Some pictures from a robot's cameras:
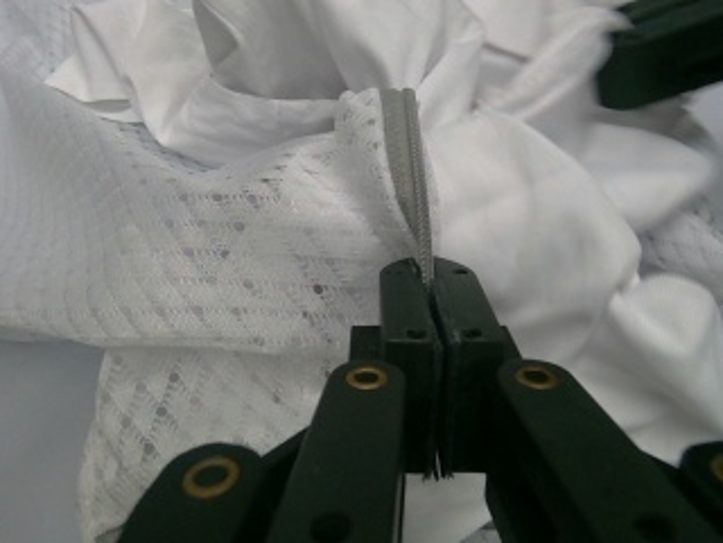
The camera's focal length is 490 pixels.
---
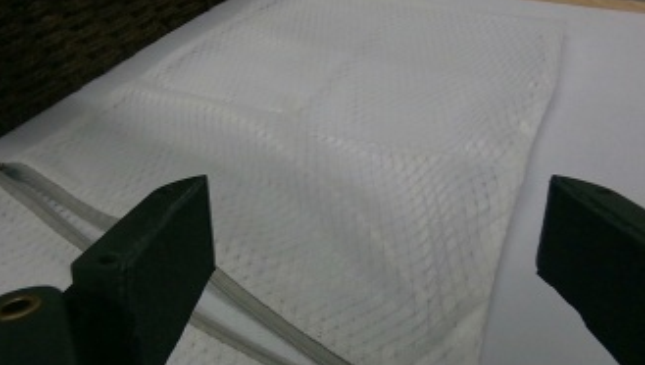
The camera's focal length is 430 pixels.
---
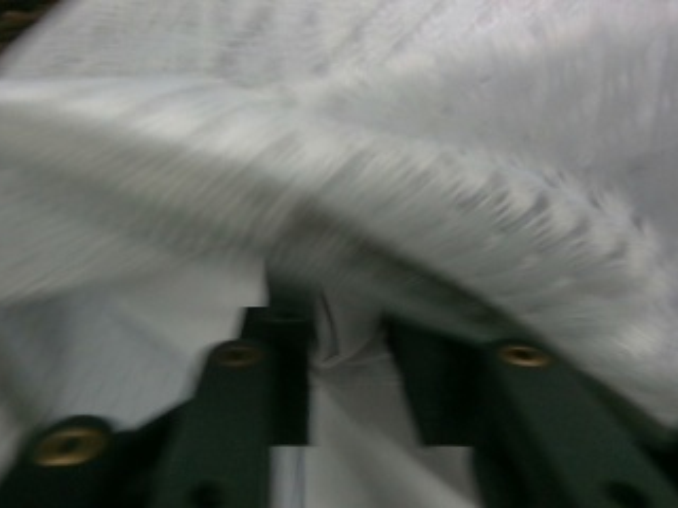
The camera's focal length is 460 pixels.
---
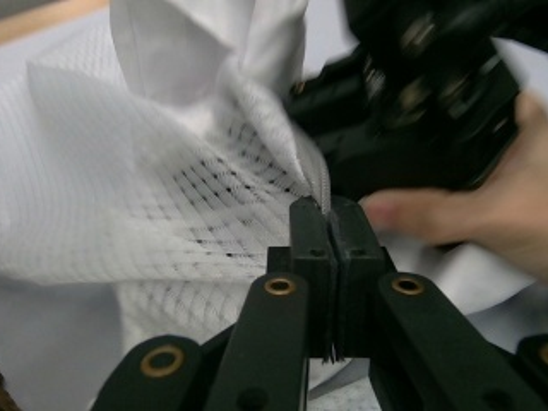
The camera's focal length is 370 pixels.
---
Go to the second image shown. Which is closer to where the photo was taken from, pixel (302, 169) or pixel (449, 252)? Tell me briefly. It looks like pixel (449, 252) is nearer.
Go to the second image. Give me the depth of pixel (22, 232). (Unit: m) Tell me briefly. About 0.226 m.
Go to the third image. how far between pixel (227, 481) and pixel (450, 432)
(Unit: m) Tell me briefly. Roughly 0.041 m in a straight line.
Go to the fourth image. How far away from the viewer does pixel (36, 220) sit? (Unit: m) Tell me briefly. Depth: 0.200 m.
